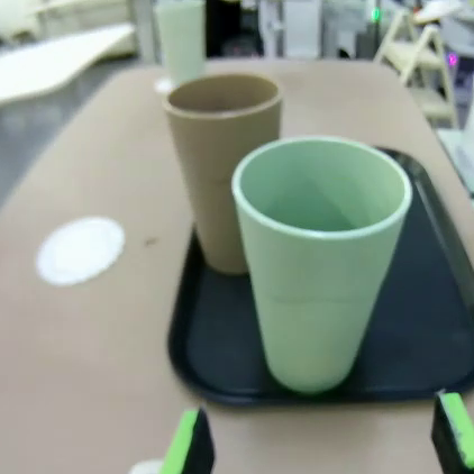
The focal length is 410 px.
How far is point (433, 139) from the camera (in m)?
0.544
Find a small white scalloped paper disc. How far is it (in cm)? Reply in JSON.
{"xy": [83, 247], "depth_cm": 38.9}
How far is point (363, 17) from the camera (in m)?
1.785
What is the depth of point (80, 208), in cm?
43.7
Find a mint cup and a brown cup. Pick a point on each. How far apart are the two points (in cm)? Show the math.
Mint cup: pixel (324, 200), depth ≈ 24.5 cm
Brown cup: pixel (224, 116), depth ≈ 24.8 cm
Difference in the image plane ≈ 8.5 cm
Depth difference = 24.8 − 24.5 = 0.3 cm
Total distance = √(difference in the image plane² + depth difference²) = √(8.5² + 0.3²) = 8.5 cm
